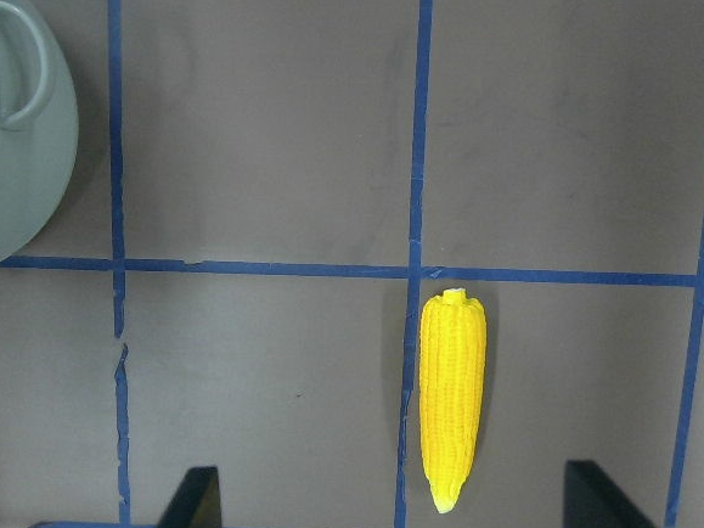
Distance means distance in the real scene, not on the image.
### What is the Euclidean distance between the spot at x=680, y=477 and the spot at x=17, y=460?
57.4 cm.

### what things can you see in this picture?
a yellow toy corn cob, part of a pale round object with a handle, blue tape lines on a grey surface, and two dark gripper tips.

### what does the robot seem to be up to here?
probably reaching to pick something up

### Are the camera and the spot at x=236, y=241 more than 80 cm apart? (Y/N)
N.

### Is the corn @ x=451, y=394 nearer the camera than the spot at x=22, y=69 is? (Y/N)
N.

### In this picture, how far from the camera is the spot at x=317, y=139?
44.8 cm.

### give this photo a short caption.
robot gripper view of a taped grid tabletop

